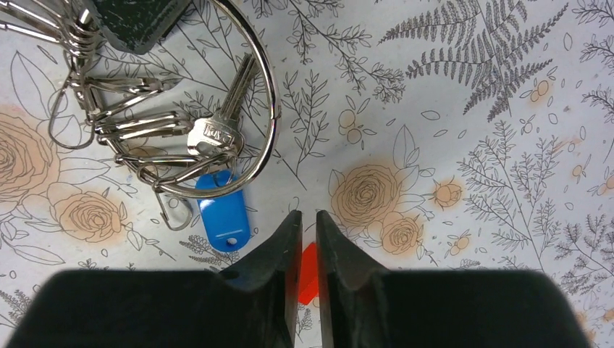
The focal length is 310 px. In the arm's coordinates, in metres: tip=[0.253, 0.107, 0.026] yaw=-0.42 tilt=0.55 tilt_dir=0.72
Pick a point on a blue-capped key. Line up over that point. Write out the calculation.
Blue-capped key: at (222, 210)
Where the gripper would land: (297, 195)
Gap right in the picture ≈ -0.040 m
Gap up in the picture ≈ 0.000 m
Picture right, in the arm's axes = (cos(yaw), sin(yaw)) = (cos(-0.42), sin(-0.42)) = (0.913, -0.408)
Picture up, in the arm's axes = (-sin(yaw), cos(yaw)) = (0.408, 0.913)
Move = gap right × picture right + gap up × picture up = -0.040 × (0.913, -0.408) + 0.000 × (0.408, 0.913) = (-0.037, 0.016) m
New position = tip + move = (0.253, 0.107) + (-0.037, 0.016) = (0.216, 0.123) m
Length of the move = √((-0.037)² + 0.016²) = 0.040 m
Already lined up (within 0.02 m)? 0.040 ≥ 0.02, so no
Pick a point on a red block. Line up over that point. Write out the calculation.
Red block: at (308, 283)
Where the gripper would land: (297, 195)
Gap right in the picture ≈ 0.001 m
Gap up in the picture ≈ -0.046 m
Picture right, in the arm's axes = (cos(yaw), sin(yaw)) = (cos(-0.42), sin(-0.42)) = (0.913, -0.408)
Picture up, in the arm's axes = (-sin(yaw), cos(yaw)) = (0.408, 0.913)
Move = gap right × picture right + gap up × picture up = 0.001 × (0.913, -0.408) + (-0.046) × (0.408, 0.913) = (-0.018, -0.042) m
New position = tip + move = (0.253, 0.107) + (-0.018, -0.042) = (0.235, 0.065) m
Length of the move = √((-0.018)² + (-0.042)²) = 0.046 m
Already lined up (within 0.02 m)? 0.046 ≥ 0.02, so no
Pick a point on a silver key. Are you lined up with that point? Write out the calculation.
Silver key: at (213, 134)
Where the gripper would land: (297, 195)
Gap right in the picture ≈ -0.040 m
Gap up in the picture ≈ 0.038 m
Picture right, in the arm's axes = (cos(yaw), sin(yaw)) = (cos(-0.42), sin(-0.42)) = (0.913, -0.408)
Picture up, in the arm's axes = (-sin(yaw), cos(yaw)) = (0.408, 0.913)
Move = gap right × picture right + gap up × picture up = -0.040 × (0.913, -0.408) + 0.038 × (0.408, 0.913) = (-0.021, 0.051) m
New position = tip + move = (0.253, 0.107) + (-0.021, 0.051) = (0.232, 0.158) m
Length of the move = √((-0.021)² + 0.051²) = 0.055 m
Lined up (within 0.02 m)? 0.055 ≥ 0.02, so no
